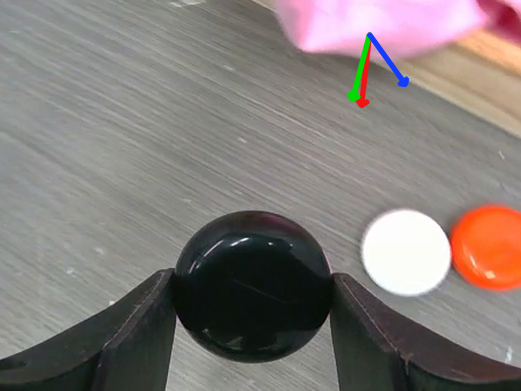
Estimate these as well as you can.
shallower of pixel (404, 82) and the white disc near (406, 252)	The white disc near (406, 252).
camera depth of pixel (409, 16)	0.234 meters.
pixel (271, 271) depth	0.127 meters.
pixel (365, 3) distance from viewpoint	0.234 meters.
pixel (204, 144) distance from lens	0.298 meters.
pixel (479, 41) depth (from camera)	0.247 meters.
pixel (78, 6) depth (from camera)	0.335 meters.
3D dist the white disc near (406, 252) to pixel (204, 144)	0.143 meters.
